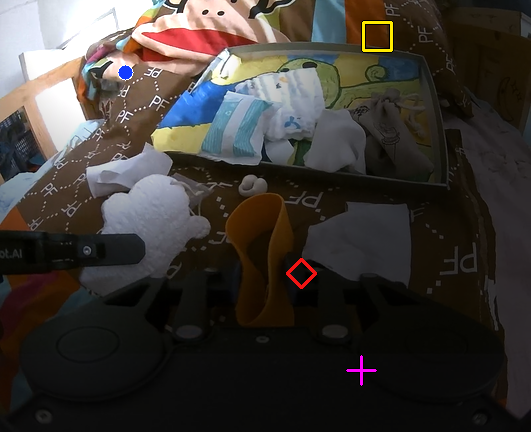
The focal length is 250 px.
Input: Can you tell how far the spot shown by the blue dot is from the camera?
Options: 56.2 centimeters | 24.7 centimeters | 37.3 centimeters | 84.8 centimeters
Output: 37.3 centimeters
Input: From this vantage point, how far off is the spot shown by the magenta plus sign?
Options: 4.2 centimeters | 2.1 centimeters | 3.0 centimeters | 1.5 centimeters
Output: 4.2 centimeters
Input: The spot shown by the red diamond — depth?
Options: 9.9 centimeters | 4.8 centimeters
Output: 9.9 centimeters
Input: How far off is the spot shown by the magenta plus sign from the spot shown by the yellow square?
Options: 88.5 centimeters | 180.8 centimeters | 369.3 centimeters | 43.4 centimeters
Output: 43.4 centimeters
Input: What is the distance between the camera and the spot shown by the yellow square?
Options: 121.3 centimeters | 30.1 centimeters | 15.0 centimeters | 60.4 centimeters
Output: 30.1 centimeters
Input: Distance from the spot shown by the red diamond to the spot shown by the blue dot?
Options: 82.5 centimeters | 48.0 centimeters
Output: 48.0 centimeters
